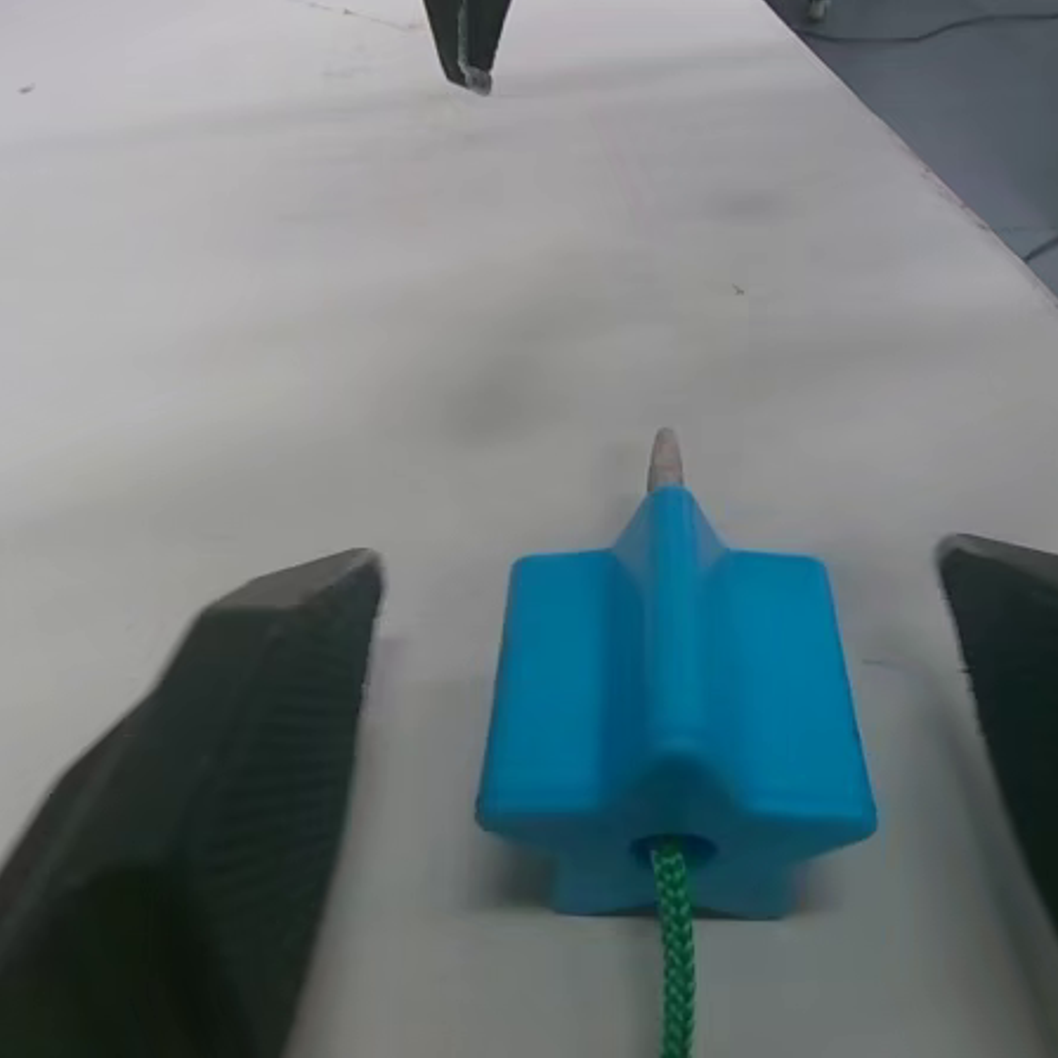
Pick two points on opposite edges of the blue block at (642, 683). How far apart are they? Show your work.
True span ≈ 3.8 cm
Opposite edges: (528, 558), (804, 862)
Span in the image = √((804 − 528)² + (862 − 558)²) = 411 px
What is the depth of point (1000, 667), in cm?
8.8
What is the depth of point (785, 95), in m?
0.22
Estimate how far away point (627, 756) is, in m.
0.07
